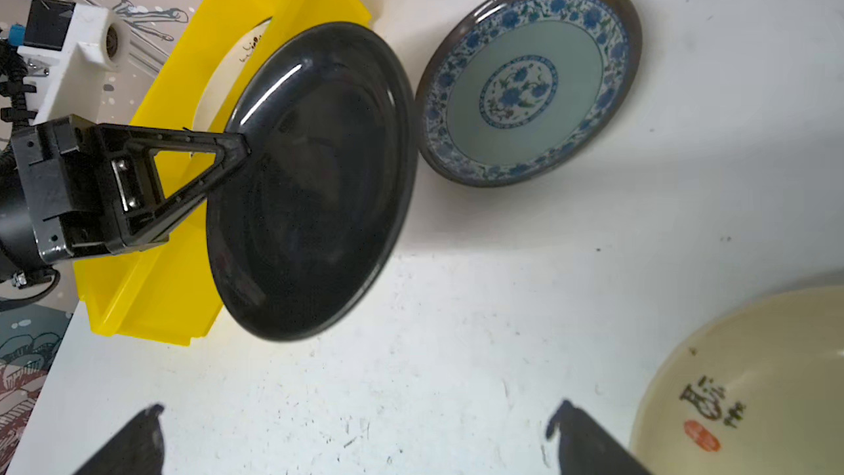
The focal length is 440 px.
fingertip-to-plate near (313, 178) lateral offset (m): left: 0.027
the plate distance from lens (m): 0.238
